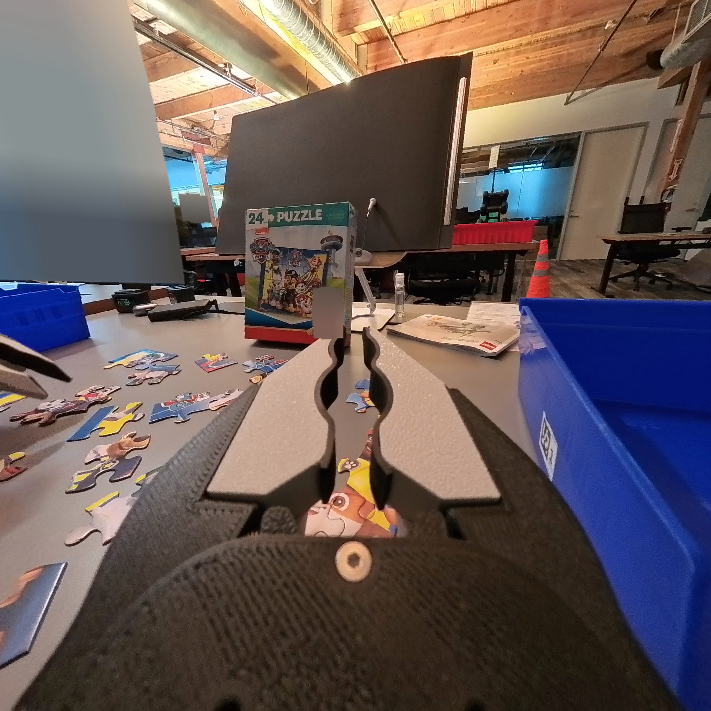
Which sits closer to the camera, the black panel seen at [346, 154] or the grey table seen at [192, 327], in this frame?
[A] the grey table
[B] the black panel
[B] the black panel
